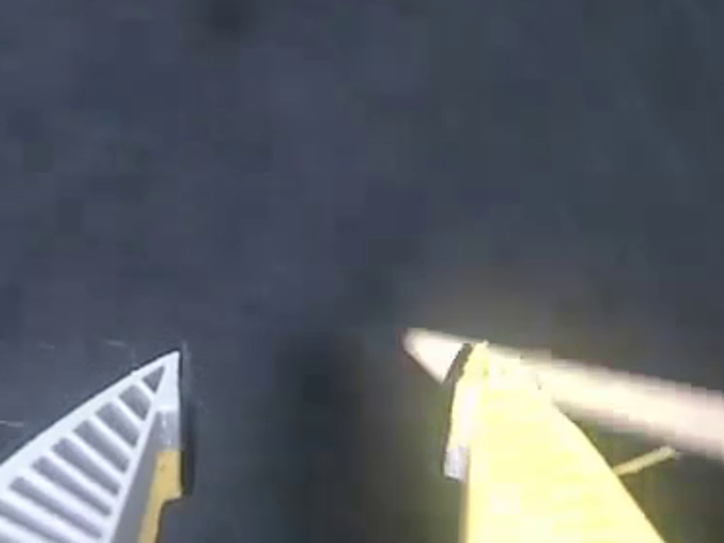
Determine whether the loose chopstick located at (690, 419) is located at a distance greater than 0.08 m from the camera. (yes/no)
Yes
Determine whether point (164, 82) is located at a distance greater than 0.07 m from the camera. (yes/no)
Yes
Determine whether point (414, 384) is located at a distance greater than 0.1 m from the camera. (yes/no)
Yes
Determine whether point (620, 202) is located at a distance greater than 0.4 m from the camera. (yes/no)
No
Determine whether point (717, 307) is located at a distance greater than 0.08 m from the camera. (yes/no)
Yes
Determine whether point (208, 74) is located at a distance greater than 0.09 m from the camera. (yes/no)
Yes
